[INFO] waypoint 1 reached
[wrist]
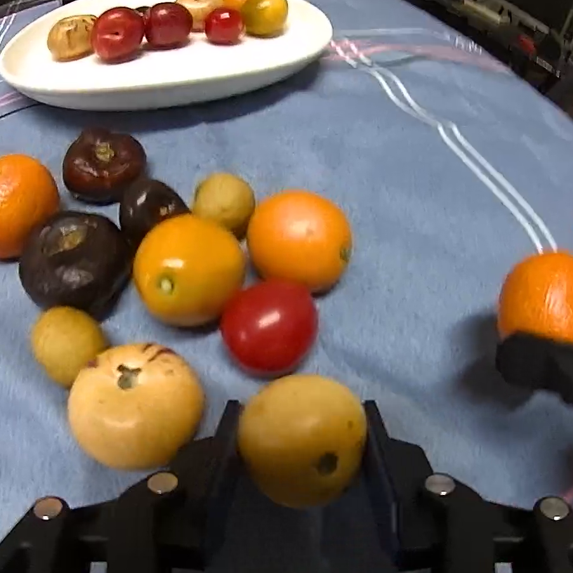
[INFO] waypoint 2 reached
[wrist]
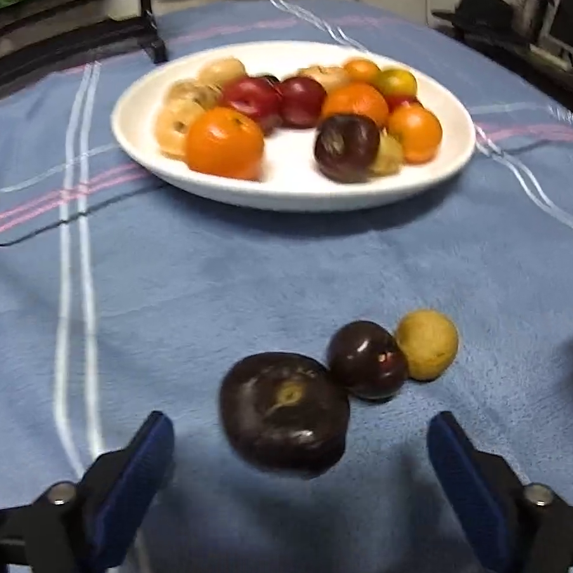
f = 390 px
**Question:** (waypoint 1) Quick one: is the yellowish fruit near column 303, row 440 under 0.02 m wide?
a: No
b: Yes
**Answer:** a

